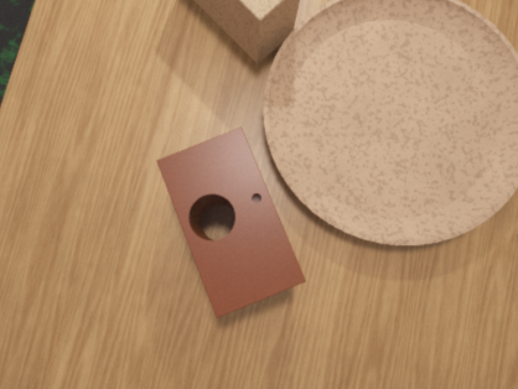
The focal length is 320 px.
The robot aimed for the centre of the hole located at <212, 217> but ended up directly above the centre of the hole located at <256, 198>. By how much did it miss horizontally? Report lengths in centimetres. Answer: ~4 cm
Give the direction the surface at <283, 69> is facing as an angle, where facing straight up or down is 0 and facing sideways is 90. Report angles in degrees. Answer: ~35 deg
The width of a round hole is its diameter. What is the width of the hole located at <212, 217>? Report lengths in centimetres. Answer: ~3 cm
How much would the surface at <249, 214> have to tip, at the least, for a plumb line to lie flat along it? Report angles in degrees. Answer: ~90 deg
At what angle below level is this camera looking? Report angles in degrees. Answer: ~81 deg
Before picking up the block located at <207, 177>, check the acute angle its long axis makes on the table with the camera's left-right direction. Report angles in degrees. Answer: ~68 deg
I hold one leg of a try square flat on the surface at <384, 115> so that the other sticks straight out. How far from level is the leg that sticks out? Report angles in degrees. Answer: ~90 deg
